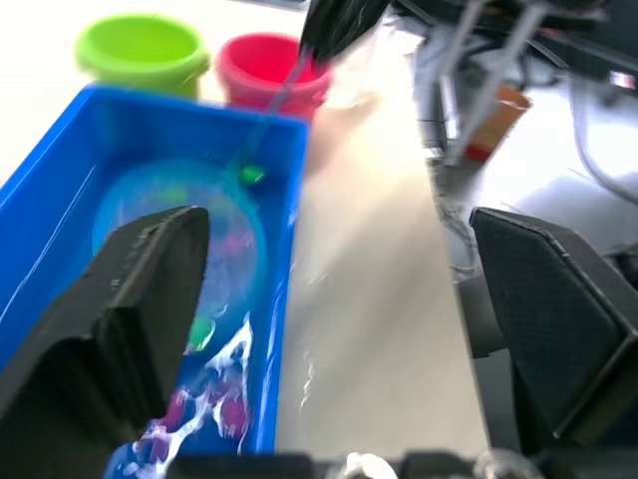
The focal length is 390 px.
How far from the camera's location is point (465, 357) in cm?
32.0

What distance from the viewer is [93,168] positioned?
0.31m

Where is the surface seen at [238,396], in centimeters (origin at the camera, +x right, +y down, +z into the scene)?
(-5.0, 9.7, 23.9)

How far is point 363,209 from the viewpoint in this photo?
41.1 cm

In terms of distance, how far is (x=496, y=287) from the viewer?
8.9cm

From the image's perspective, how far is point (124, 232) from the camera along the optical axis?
0.235 feet

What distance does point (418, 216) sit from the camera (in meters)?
0.42

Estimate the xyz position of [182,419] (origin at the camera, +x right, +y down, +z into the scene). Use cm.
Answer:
(-7.9, 10.5, 22.3)

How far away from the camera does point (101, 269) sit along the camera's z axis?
0.06m

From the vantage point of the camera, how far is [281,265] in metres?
0.26

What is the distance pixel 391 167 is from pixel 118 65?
29.9 cm

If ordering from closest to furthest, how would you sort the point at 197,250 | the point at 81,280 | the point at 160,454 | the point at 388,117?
the point at 81,280 < the point at 197,250 < the point at 160,454 < the point at 388,117

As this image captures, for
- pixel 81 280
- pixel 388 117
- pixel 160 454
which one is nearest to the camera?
pixel 81 280

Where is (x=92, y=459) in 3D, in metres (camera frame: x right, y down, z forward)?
(-0.036, 0.035, 0.062)

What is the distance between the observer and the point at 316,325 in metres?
0.31

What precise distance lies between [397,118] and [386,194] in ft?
0.51

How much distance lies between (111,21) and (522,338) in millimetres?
440

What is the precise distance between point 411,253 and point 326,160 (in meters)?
0.15

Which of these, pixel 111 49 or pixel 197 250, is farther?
pixel 111 49

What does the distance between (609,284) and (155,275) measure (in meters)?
0.07

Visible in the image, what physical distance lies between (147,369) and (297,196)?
25.0 centimetres

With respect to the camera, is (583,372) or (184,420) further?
(184,420)
